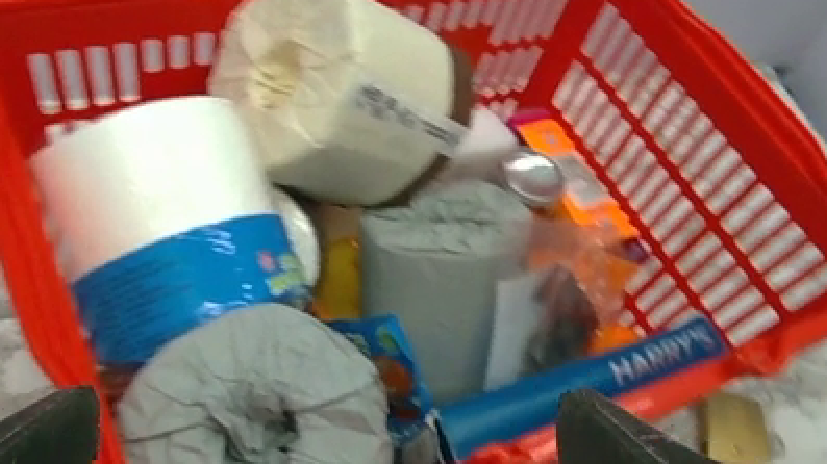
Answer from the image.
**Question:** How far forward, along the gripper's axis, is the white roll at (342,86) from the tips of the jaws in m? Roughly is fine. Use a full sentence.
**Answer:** Depth-wise, along the approach, the white roll at (342,86) lies in front of the fingers by 0.27m.

